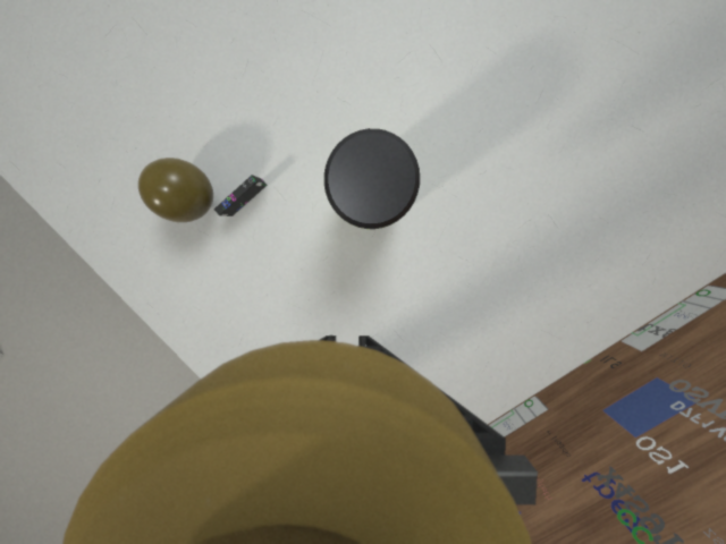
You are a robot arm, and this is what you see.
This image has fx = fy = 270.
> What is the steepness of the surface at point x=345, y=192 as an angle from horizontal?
Approx. 0°
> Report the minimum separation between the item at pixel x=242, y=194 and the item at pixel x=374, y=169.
Approx. 8.4 centimetres
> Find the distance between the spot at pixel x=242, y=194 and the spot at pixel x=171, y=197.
Approx. 6.0 centimetres
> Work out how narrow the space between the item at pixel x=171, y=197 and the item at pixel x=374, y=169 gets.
Approx. 13.3 centimetres
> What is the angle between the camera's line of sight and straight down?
Approx. 11°
